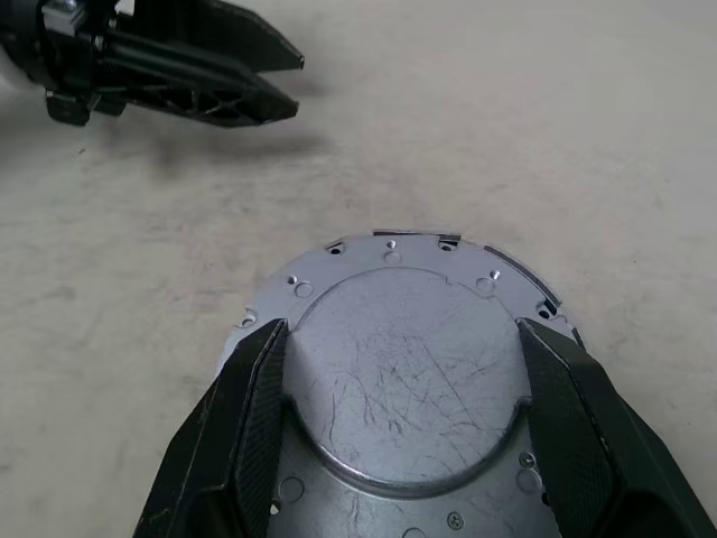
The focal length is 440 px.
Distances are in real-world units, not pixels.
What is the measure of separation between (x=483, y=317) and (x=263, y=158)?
149 millimetres

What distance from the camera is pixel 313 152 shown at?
0.716 feet

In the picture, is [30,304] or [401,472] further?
[30,304]

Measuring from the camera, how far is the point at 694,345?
14.1 cm

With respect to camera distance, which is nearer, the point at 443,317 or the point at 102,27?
the point at 443,317

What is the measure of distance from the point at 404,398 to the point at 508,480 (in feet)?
0.09

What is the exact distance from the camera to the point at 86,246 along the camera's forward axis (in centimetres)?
19.0

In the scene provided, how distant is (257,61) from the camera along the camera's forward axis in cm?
20.3

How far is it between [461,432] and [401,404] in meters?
0.01

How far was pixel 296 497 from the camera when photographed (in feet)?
0.29

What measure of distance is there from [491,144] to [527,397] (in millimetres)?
154

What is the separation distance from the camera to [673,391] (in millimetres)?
133

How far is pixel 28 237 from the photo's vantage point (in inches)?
7.65

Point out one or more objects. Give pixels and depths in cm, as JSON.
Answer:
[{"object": "lid", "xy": [392, 370], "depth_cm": 10.2}]

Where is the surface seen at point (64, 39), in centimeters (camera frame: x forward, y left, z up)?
(15.3, 10.3, 8.2)

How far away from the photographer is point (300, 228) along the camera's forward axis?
0.19m

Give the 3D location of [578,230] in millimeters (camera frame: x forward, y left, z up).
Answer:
(176, -90, 16)

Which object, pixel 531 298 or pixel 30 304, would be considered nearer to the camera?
pixel 531 298
